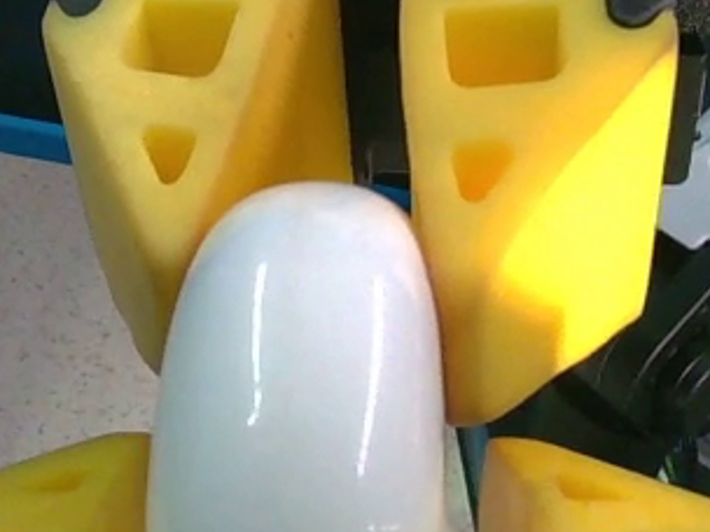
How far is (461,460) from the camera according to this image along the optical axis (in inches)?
18.56

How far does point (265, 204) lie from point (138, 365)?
0.418m

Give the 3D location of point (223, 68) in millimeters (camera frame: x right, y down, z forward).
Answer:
(-13, -19, 84)

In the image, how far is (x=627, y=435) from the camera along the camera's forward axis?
0.410m

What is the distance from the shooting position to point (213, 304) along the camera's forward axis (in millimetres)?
73

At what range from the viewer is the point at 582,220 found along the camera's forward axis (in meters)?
0.079

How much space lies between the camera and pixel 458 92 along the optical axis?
0.080 metres

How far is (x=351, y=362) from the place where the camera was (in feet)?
0.229

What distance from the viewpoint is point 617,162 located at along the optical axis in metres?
0.079

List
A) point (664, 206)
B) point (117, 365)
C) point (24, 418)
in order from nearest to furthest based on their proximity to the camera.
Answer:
point (664, 206), point (24, 418), point (117, 365)

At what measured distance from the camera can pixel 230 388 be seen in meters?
0.070

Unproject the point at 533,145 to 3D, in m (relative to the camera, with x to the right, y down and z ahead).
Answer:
(0.015, -0.010, 0.076)

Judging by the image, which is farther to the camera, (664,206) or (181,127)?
(664,206)

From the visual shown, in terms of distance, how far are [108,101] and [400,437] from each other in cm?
4.1

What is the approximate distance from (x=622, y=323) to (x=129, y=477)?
0.160 feet

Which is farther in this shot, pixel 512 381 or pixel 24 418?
pixel 24 418

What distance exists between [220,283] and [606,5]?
4.3cm

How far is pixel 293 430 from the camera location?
0.068 meters

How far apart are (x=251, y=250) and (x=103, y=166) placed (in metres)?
0.020

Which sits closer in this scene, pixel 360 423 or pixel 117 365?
pixel 360 423

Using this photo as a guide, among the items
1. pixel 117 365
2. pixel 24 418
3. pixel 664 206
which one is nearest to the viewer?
pixel 664 206

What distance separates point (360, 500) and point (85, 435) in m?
0.385

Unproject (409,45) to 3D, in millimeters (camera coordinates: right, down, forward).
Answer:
(5, -21, 83)
